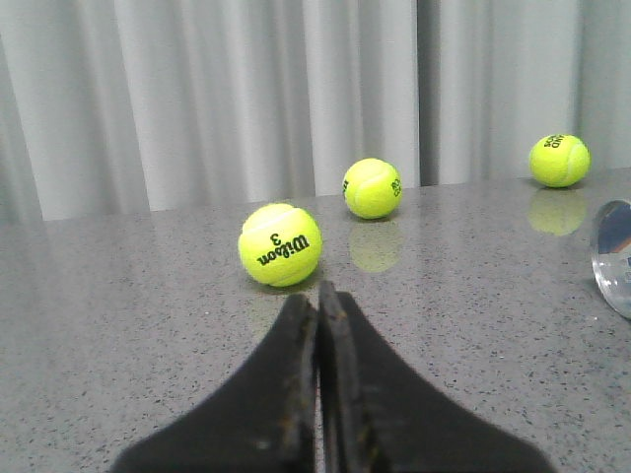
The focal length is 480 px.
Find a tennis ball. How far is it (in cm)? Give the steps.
Position in the image: (281, 238)
Endpoints: (268, 284), (291, 205)
Apparent size = √((291 − 268)² + (284 − 205)²) = 82 px
Actual size ≈ 6.4 cm
Distance = focal length × actual size ÷ apparent size = 480 × 6.4 ÷ 82 = 37.5 cm
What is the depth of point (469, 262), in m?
0.41
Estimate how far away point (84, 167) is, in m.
0.63
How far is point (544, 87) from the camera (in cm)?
64.2
